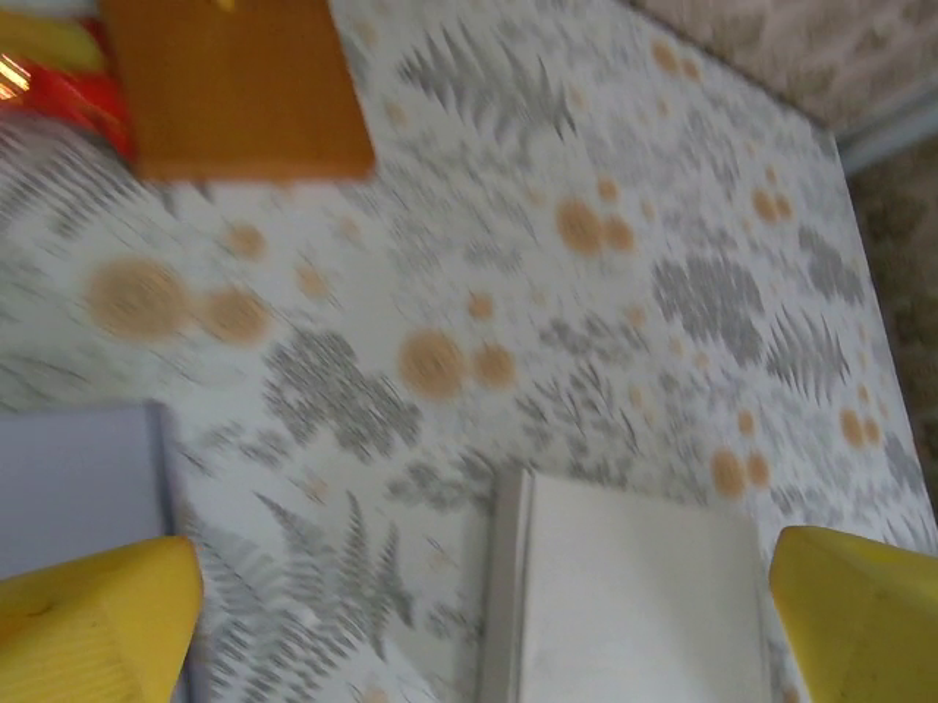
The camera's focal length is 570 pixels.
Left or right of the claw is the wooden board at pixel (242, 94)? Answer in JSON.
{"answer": "left"}
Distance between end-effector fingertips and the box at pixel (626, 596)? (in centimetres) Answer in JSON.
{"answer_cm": 25.3}
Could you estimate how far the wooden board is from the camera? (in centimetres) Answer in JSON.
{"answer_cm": 28.5}
